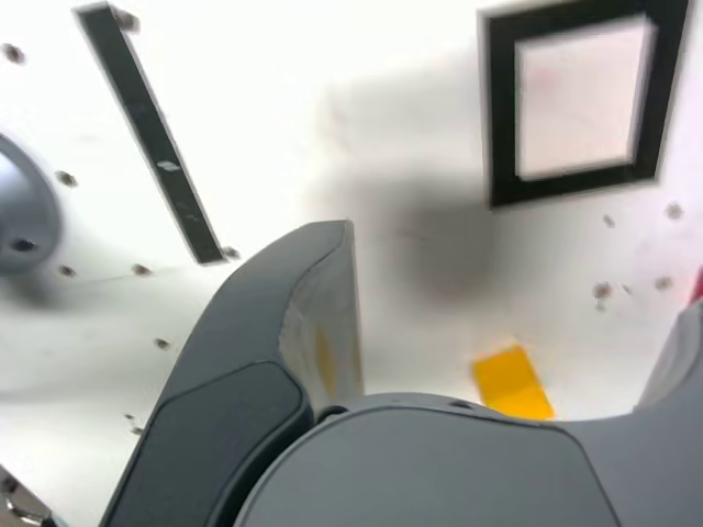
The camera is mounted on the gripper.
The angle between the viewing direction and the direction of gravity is 33 deg.
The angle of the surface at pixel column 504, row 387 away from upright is 2 deg.
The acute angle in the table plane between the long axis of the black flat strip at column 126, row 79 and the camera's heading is 13 deg.
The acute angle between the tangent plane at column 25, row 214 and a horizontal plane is 20 deg.
